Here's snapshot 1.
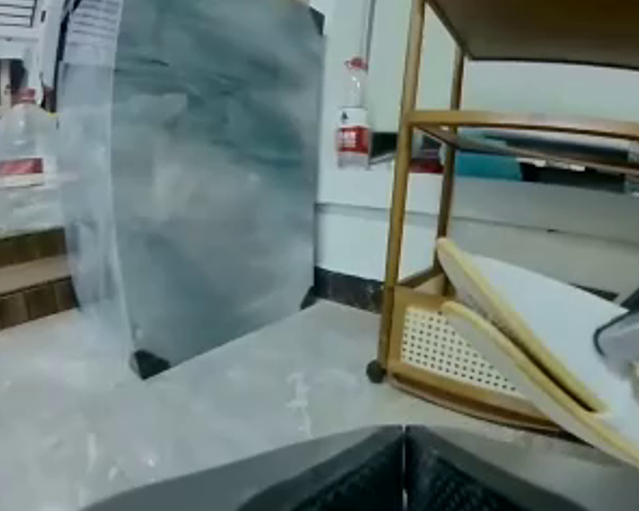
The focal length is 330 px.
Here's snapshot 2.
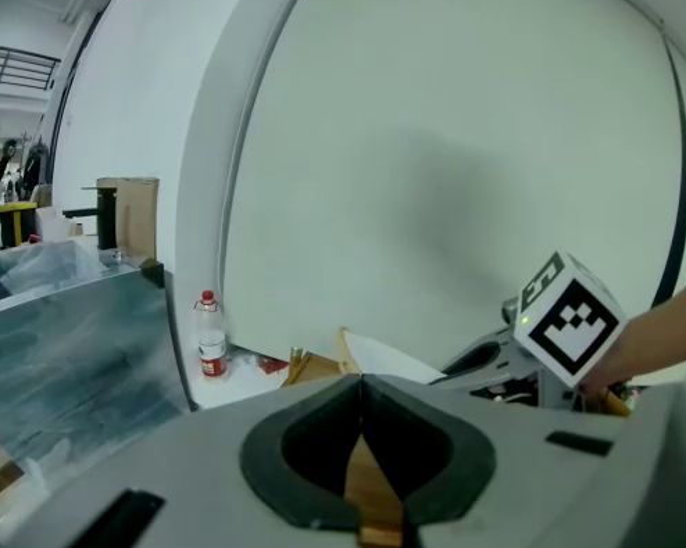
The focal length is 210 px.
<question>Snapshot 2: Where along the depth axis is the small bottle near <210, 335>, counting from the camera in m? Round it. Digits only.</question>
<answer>0.56</answer>
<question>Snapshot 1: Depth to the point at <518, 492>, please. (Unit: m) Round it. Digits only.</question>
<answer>0.05</answer>
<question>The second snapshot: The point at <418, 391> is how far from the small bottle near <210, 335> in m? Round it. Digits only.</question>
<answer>0.65</answer>
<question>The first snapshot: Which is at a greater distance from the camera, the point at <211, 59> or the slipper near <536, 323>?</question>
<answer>point at <211, 59></answer>
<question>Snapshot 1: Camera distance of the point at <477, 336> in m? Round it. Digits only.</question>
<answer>0.18</answer>
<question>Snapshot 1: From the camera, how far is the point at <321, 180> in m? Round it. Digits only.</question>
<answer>0.93</answer>
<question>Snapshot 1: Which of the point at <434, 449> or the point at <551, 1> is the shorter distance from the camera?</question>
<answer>point at <434, 449></answer>
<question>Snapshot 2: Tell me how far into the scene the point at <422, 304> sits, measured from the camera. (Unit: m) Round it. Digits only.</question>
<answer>0.54</answer>
